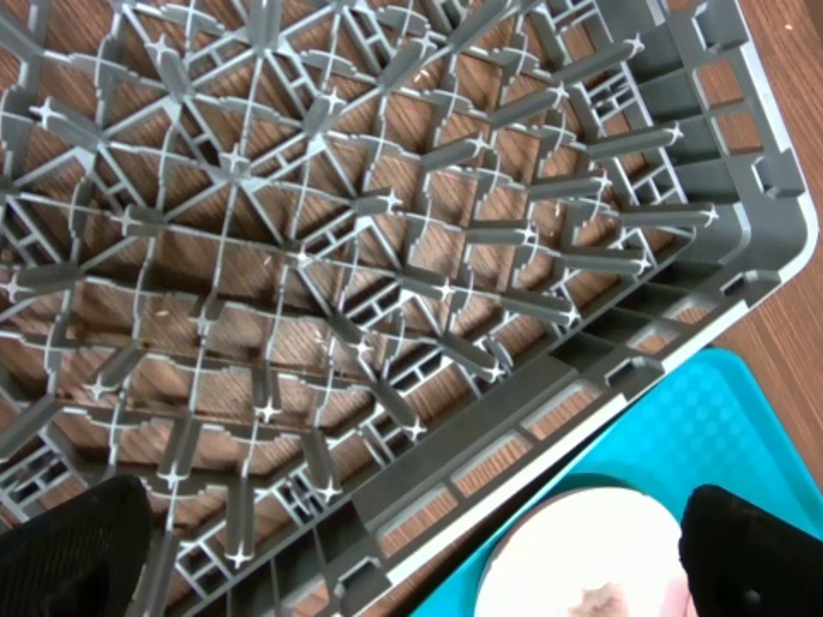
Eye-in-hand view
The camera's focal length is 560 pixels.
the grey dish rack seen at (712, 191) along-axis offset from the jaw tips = 30.5 cm
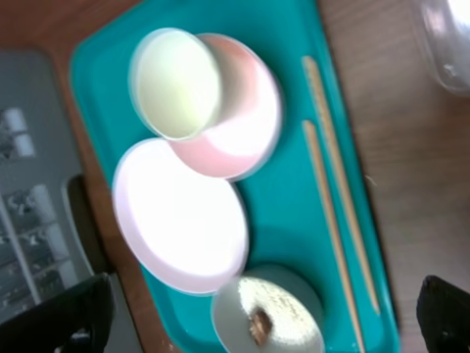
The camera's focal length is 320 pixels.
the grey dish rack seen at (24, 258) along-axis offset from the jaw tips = 22.5 cm
